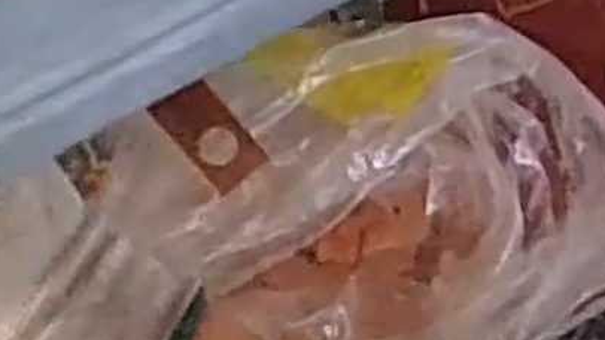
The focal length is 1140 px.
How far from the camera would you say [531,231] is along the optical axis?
16.81 inches

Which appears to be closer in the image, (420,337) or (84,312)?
(84,312)

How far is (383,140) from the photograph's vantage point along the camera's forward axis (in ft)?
1.287

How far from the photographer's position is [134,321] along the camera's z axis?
12.74 inches

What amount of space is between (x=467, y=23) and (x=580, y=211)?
0.087 meters

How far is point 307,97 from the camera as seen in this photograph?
39.2 cm

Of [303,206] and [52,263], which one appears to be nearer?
[52,263]

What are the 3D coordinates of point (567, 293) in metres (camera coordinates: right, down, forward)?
(0.097, 0.045, 0.416)

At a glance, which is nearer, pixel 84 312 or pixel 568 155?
pixel 84 312

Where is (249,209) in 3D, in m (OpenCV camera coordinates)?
(-0.018, 0.013, 0.389)

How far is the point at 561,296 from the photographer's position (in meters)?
0.414

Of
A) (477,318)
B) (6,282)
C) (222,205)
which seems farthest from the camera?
(477,318)

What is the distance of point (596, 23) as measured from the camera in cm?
48.7

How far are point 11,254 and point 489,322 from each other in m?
0.186

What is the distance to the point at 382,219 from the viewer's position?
0.442m

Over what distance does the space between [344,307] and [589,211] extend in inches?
3.98

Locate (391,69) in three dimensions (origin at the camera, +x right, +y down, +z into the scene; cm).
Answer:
(3.1, -3.5, 39.7)

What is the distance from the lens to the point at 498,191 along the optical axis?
1.355ft

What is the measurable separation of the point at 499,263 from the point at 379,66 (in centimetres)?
8.5

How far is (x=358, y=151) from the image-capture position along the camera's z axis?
0.392m

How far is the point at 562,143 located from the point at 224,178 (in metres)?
0.171

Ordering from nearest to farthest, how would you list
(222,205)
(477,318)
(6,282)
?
1. (6,282)
2. (222,205)
3. (477,318)

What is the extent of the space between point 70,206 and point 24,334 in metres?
0.039
